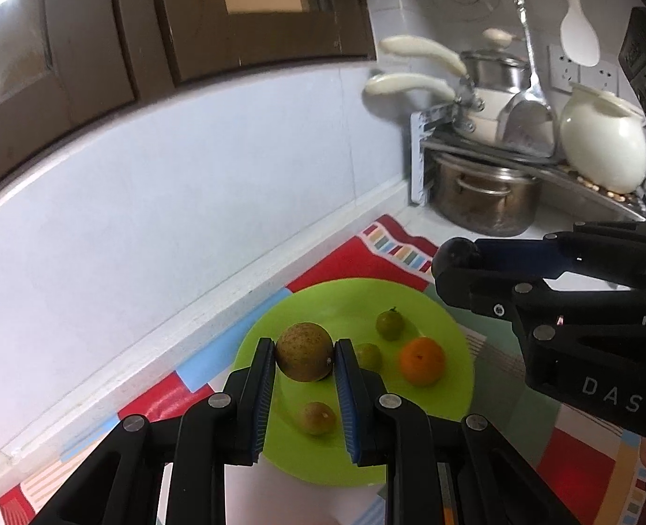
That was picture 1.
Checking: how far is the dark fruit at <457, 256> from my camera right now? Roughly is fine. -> 12 cm
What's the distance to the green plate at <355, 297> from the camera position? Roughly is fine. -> 31 cm
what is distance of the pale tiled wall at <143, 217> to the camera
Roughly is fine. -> 20 cm
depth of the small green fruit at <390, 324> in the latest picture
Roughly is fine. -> 26 cm
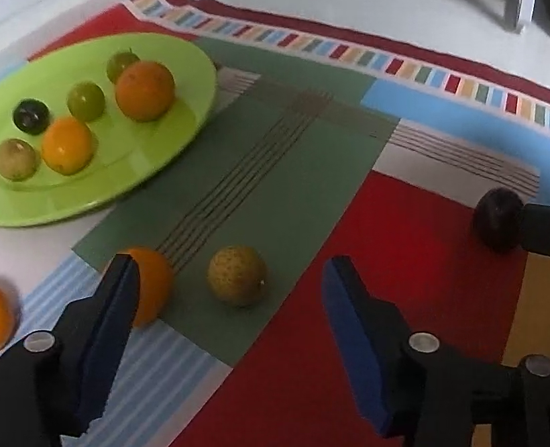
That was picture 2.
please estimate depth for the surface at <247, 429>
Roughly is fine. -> 14 cm
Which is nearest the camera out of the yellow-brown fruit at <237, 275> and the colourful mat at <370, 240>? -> The yellow-brown fruit
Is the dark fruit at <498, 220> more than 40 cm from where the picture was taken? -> No
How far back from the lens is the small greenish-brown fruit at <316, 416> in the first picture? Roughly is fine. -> 19 cm
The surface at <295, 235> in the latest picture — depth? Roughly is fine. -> 20 cm
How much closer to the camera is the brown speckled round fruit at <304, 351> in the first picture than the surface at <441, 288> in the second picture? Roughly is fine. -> 7 cm
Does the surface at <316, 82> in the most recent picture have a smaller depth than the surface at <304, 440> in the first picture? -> No
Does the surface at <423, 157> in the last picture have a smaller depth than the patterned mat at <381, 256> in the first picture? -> Yes
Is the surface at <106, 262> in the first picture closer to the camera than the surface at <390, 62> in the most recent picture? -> Yes
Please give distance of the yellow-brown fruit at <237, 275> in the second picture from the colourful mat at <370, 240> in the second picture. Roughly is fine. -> 7 cm
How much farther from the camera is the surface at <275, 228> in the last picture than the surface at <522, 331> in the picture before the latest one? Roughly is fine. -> 13 cm
